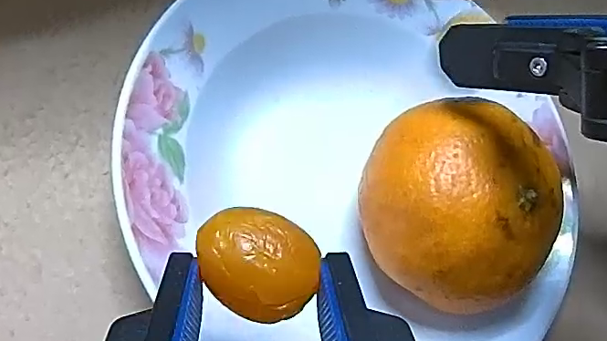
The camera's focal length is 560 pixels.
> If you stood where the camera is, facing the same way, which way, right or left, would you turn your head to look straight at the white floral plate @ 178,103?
Left
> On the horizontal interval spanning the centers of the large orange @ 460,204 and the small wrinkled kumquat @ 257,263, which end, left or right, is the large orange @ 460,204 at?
Right
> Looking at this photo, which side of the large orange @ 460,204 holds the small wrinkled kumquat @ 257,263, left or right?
Left
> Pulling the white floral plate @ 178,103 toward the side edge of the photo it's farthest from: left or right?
Right
